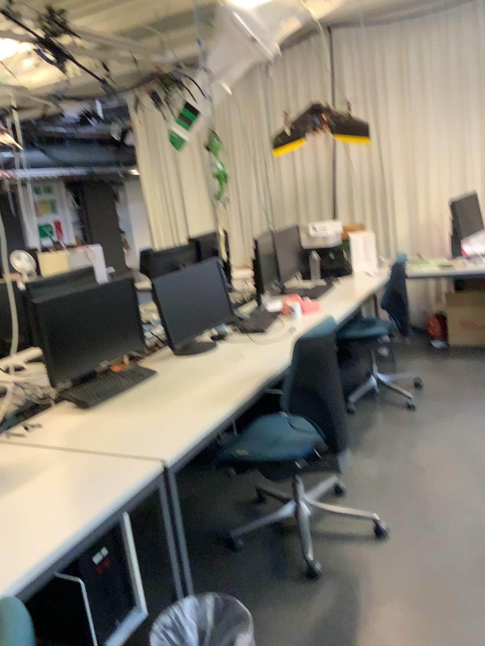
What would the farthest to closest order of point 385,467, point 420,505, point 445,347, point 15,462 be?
point 445,347
point 385,467
point 420,505
point 15,462

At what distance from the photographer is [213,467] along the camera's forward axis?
2641mm

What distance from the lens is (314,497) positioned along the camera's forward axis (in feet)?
9.08

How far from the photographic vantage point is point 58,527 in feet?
5.02

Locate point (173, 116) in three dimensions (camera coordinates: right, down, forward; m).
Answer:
(-0.36, -1.07, 3.00)

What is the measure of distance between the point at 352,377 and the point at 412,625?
1.73m

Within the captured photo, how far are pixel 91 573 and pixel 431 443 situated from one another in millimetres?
2153

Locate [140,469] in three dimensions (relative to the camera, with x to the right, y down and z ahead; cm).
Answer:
(-32, 46, 179)

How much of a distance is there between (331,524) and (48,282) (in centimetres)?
167

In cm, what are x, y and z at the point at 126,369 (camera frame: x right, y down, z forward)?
(-58, 23, 289)

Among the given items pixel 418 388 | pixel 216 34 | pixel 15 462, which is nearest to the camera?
pixel 15 462

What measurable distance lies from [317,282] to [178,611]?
9.84 ft

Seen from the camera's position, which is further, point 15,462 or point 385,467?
point 385,467

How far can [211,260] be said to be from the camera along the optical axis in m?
3.34

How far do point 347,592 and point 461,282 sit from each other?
3.20m

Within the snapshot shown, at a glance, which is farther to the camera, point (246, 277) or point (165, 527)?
point (246, 277)

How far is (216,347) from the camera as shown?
10.2 feet

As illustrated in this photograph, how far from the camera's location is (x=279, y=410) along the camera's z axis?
2754 mm

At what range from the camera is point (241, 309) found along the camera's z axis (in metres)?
3.65

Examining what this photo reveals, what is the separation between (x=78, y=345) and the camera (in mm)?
2470

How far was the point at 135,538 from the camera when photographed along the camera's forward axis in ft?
6.74

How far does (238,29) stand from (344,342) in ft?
6.80

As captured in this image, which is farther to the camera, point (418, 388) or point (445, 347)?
point (445, 347)
